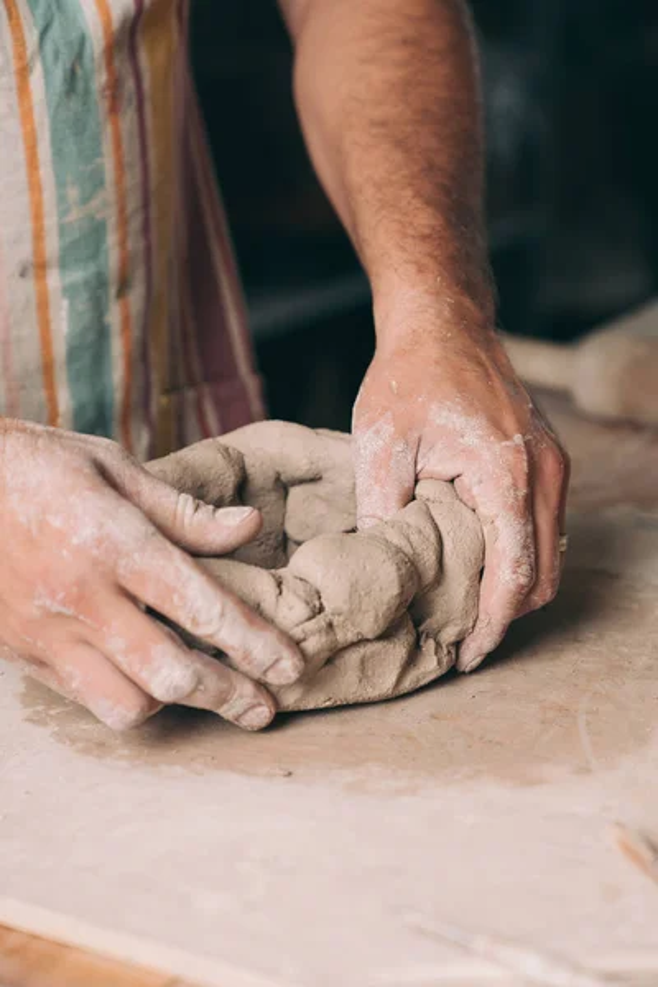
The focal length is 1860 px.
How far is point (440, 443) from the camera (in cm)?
103.6
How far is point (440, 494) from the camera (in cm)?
102.7
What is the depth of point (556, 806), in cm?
90.9
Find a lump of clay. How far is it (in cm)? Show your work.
Pixel: (336, 566)
Endpoints: (204, 441), (451, 665)
Size in pixels = √((451 − 204)² + (665 − 441)²) = 333 px
Physical size ≈ 18.0 cm
Depth = focal length × physical size / size in pixels = 1860 × 18.0 / 333 = 100.5 cm
